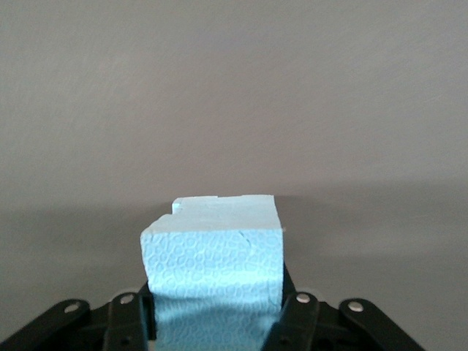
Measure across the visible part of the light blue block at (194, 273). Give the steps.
Actual size ≈ 5.3 cm
Endpoints: (146, 273), (282, 273)
Apparent size = 282 - 146 = 136 px
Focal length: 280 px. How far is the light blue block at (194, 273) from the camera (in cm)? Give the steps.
Depth = focal length × actual size / apparent size = 280 × 5.3 / 136 = 10.9 cm
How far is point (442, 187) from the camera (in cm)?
19.7
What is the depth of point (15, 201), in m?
0.20
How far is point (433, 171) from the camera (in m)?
0.20
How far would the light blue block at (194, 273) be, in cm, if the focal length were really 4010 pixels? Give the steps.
Depth = focal length × actual size / apparent size = 4010 × 5.3 / 136 = 156.3 cm
